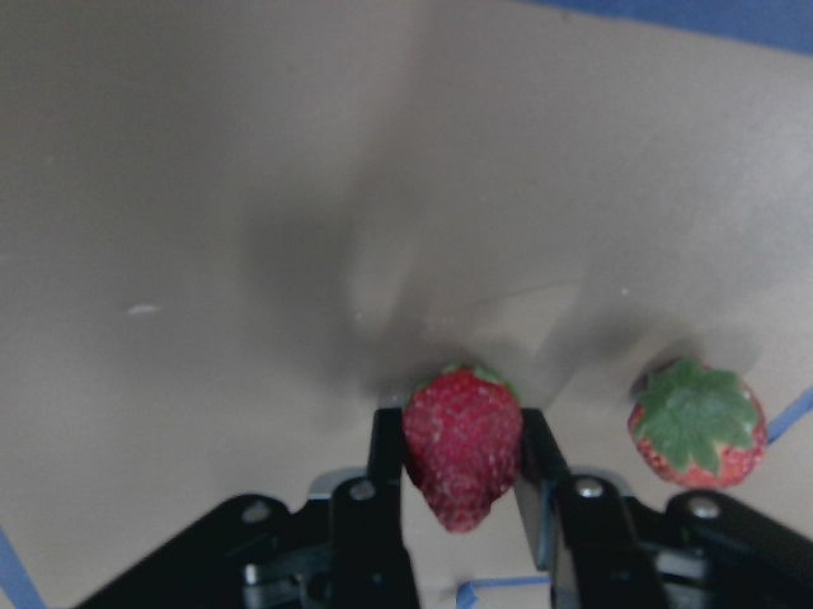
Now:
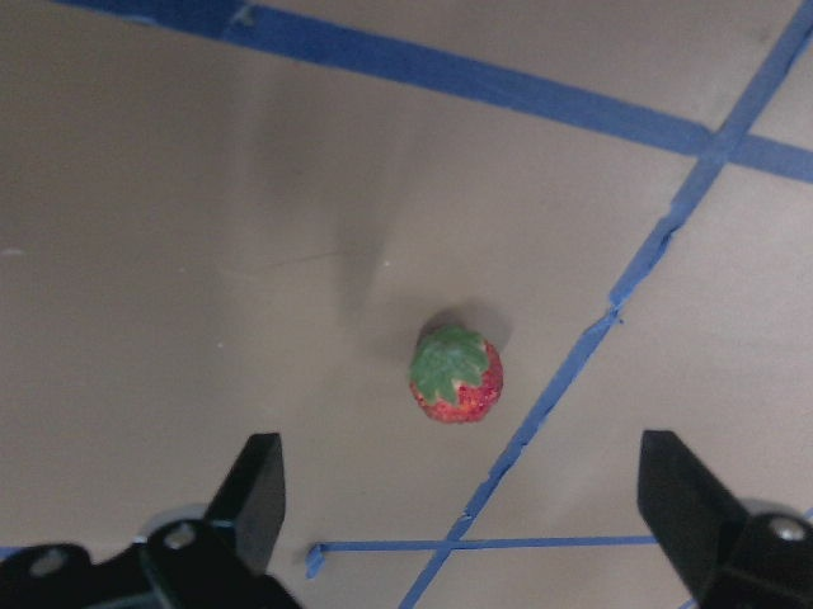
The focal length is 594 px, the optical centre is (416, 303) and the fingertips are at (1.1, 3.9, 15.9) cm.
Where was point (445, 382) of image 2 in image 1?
[703, 445]
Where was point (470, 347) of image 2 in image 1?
[733, 395]
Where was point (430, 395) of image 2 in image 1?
[680, 460]
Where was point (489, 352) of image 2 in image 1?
[752, 399]
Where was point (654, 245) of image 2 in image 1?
out of view
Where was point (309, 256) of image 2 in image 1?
[524, 289]
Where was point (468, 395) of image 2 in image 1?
[734, 460]
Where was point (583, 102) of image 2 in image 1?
out of view
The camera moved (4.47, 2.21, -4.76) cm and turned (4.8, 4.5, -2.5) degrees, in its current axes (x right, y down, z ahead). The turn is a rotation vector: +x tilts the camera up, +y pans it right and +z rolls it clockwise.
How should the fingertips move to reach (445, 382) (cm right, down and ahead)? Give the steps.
In image 1: (703, 445)
Lens distortion: small
Corrected for the turn = (703, 445) rotated by (-4.8, -4.5, 2.5) degrees = (646, 504)
Disparity in x = 646 − 445 = 201 px
Pixels from centre = 646 − 416 = 230 px
Depth = (focal length × move right − pixels from centre × move ahead) ÷ disparity = (594 × 4.47 − 230 × (-4.76)) ÷ 201 = (2655.18 − (-1094.8)) ÷ 201 = 3749.98 ÷ 201 = 18.7 cm
Right of the camera = (x − centre x) × depth ÷ focal length = (445 − 416) × 18.7 ÷ 594 = 0.9 cm
Down from the camera = (y − centre y) × depth ÷ focal length = (382 − 303) × 18.7 ÷ 594 = 2.5 cm
Offset = (right, down, depth) − fingertips = (0.9, 2.5, 18.7) − (1.1, 3.9, 15.9) = (-0.2, -1.4, 2.8) cm
Between the fingers? no
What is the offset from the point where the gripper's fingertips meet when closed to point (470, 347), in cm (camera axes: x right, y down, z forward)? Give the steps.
In image 1: (733, 395)
Lens distortion: small
Corrected for the turn = (733, 395) rotated by (-4.8, -4.5, 2.5) degrees = (675, 455)
Disparity in x = 675 − 470 = 205 px
Pixels from centre = 675 − 416 = 259 px
Depth = (focal length × move right − pixels from centre × move ahead) ÷ disparity = (594 × 4.47 − 259 × (-4.76)) ÷ 205 = (2655.18 − (-1232.84)) ÷ 205 = 3888.02 ÷ 205 = 19.0 cm
Right of the camera = (x − centre x) × depth ÷ focal length = (470 − 416) × 19.0 ÷ 594 = 1.7 cm
Down from the camera = (y − centre y) × depth ÷ focal length = (347 − 303) × 19.0 ÷ 594 = 1.4 cm
Offset = (right, down, depth) − fingertips = (1.7, 1.4, 19.0) − (1.1, 3.9, 15.9) = (0.6, -2.5, 3.1) cm
Between the fingers? no
